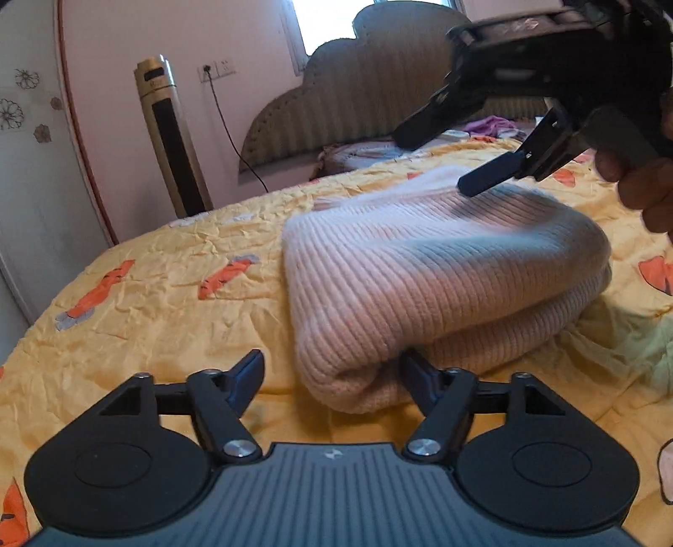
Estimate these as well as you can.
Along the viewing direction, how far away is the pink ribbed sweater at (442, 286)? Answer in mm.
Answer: 130 mm or so.
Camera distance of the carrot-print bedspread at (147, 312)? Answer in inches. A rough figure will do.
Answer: I'd estimate 13 in.
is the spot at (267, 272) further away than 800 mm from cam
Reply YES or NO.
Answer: NO
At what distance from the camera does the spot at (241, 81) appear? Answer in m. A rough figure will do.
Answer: It's about 1.20 m away.
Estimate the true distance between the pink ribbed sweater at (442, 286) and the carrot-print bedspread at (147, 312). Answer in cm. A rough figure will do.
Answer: Estimated: 33 cm.
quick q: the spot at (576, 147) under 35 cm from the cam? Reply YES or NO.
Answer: YES
